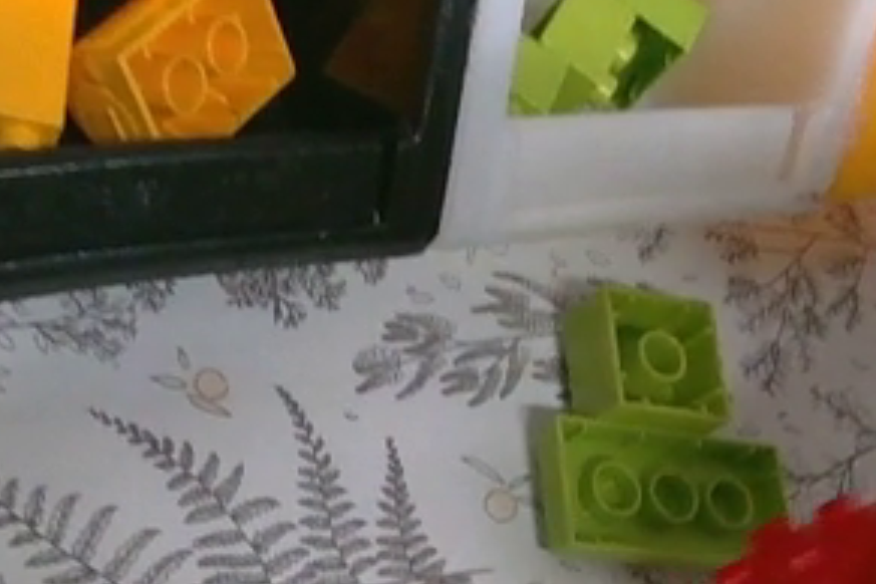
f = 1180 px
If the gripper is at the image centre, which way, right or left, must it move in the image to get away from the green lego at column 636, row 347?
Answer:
left
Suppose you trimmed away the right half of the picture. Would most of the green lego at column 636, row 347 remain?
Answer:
no
